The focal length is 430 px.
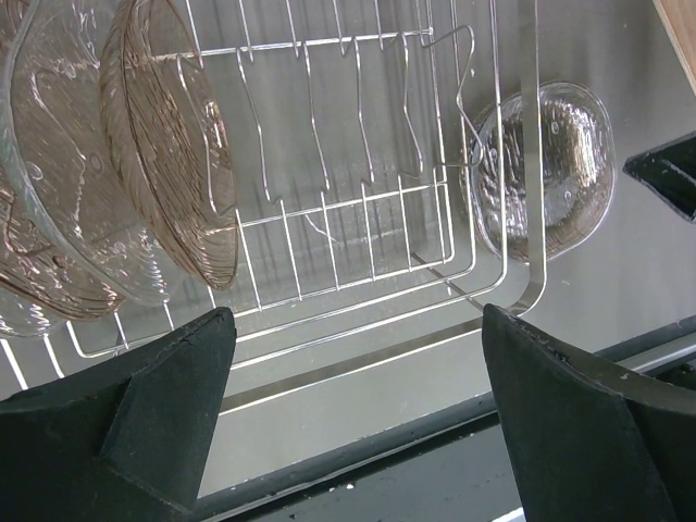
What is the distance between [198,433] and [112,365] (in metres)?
0.035

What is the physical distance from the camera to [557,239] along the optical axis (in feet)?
1.273

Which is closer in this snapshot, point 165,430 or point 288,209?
point 165,430

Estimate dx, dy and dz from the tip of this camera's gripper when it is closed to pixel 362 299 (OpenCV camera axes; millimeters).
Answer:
(7, 13, 209)

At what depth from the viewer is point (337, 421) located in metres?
0.378

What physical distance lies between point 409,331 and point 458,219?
0.355ft

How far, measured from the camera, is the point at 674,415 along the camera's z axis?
58 millimetres

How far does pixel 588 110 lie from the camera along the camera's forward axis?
0.366m

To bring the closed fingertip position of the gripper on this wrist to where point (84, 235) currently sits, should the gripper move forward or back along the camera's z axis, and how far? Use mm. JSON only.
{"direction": "forward", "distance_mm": 51}

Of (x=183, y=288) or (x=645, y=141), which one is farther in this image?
(x=645, y=141)

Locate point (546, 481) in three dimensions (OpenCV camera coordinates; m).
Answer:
(0.045, 0.051, 0.097)

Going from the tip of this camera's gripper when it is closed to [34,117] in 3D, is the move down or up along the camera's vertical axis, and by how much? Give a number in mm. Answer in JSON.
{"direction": "up", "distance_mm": 80}

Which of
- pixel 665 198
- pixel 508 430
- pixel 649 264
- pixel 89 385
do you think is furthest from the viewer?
pixel 649 264

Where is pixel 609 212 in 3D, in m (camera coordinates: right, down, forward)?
(0.261, -0.050, 0.429)

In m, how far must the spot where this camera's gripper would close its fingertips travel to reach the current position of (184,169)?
0.154

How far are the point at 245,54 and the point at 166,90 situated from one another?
8.0 centimetres

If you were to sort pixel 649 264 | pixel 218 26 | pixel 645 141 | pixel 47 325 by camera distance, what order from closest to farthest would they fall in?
pixel 47 325 → pixel 218 26 → pixel 645 141 → pixel 649 264

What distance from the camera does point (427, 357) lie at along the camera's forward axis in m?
0.394

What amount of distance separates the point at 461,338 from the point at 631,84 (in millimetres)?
294

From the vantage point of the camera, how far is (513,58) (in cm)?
35.6

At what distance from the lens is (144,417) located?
0.288 ft

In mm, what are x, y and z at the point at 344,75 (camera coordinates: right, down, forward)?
(-7, -138, 314)

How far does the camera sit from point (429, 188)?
0.357 m

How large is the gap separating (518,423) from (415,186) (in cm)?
26.0

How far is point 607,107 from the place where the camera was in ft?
1.312

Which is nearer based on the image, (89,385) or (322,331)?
(89,385)

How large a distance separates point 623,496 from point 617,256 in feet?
1.460
